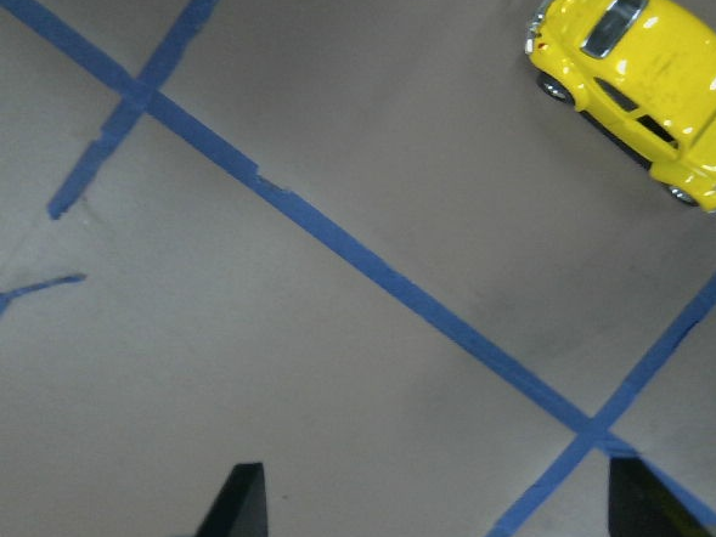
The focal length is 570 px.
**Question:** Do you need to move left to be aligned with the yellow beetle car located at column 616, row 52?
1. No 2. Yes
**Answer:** 1. No

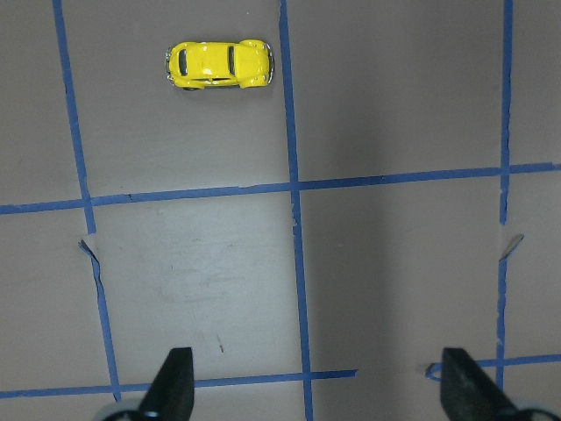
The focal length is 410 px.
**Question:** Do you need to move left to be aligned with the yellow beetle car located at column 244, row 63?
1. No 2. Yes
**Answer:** 2. Yes

